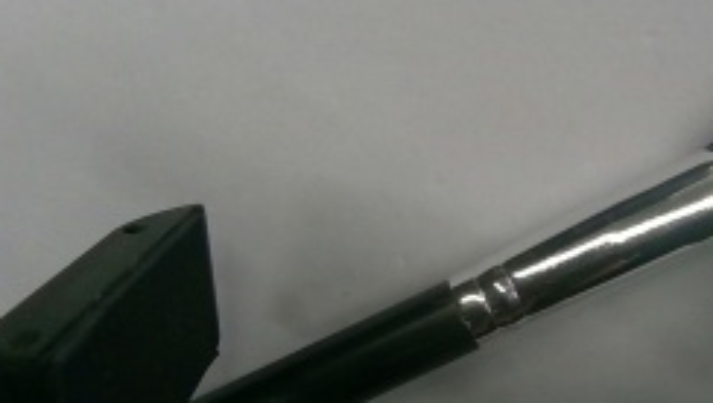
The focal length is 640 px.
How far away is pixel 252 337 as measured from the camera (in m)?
0.11

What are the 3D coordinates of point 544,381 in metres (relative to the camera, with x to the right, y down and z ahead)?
(0.032, 0.030, 0.103)

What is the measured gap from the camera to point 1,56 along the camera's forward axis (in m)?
0.13

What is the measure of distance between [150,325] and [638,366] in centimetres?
7.5

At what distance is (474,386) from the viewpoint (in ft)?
0.34

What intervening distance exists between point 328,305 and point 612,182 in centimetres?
5.3

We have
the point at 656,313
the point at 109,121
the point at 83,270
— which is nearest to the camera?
the point at 83,270

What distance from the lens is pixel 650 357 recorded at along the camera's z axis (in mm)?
100

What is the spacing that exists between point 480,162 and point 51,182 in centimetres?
7.8

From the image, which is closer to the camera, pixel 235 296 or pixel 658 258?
pixel 658 258

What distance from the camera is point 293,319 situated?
0.11m

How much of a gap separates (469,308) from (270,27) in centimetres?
6.2

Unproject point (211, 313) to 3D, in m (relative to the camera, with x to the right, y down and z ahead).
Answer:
(-0.020, 0.016, 0.094)

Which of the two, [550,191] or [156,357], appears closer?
[156,357]

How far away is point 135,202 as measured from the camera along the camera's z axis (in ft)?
0.39

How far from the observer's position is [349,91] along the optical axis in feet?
0.38

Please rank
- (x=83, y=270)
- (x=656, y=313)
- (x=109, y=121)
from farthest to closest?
(x=109, y=121)
(x=656, y=313)
(x=83, y=270)

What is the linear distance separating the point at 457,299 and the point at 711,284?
0.143ft

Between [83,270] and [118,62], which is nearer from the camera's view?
[83,270]

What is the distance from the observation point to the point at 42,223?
123 mm

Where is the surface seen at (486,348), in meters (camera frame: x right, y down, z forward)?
(0.022, 0.025, 0.105)

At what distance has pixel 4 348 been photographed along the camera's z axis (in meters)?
0.06
